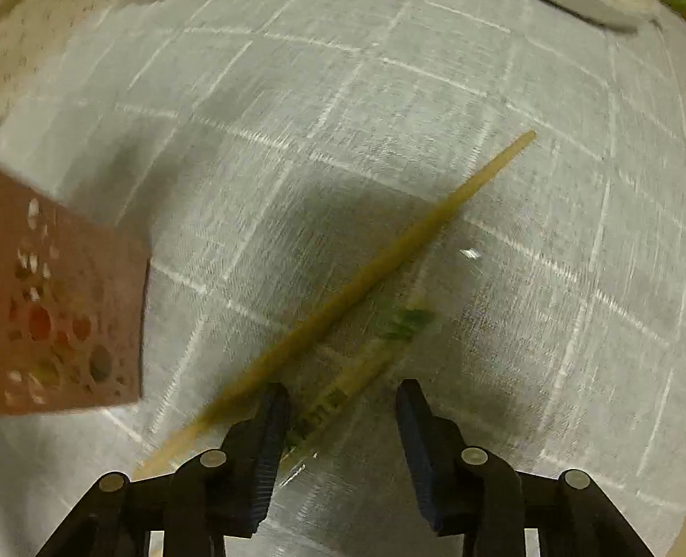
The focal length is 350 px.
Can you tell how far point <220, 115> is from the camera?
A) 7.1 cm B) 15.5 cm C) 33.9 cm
B) 15.5 cm
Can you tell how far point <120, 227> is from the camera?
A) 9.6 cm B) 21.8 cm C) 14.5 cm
C) 14.5 cm
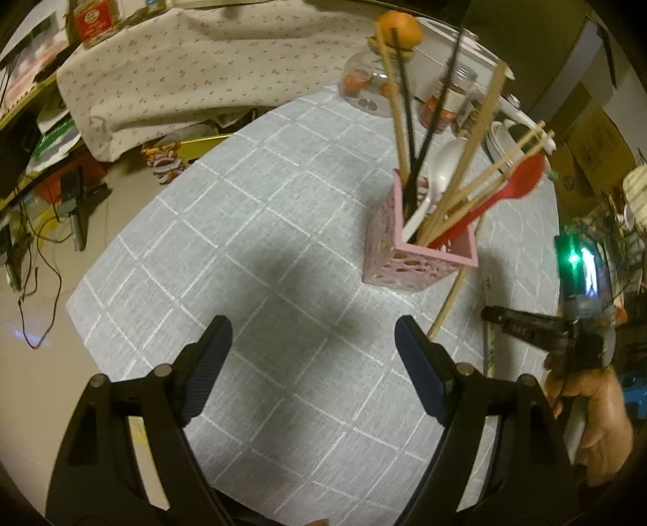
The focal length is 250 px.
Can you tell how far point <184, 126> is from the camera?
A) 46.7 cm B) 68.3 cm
A) 46.7 cm
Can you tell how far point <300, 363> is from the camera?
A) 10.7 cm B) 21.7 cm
B) 21.7 cm
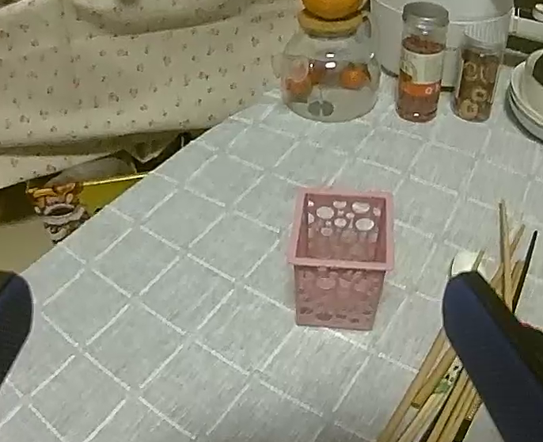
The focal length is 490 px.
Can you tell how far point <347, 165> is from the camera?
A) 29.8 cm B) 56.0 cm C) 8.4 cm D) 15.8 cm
B) 56.0 cm
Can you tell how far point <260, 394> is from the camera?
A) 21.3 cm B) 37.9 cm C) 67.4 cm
B) 37.9 cm
